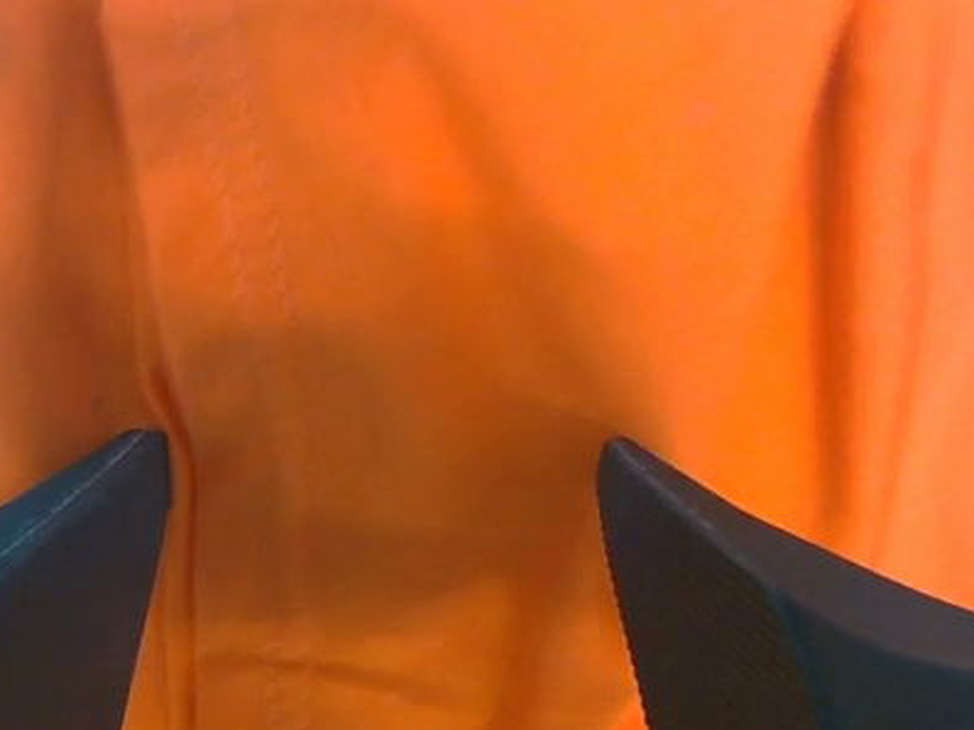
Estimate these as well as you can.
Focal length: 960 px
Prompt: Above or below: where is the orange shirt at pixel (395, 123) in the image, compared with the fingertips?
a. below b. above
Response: b

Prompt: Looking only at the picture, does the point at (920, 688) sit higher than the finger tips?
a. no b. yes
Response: a

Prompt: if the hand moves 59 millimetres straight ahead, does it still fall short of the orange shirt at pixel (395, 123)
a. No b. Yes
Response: a

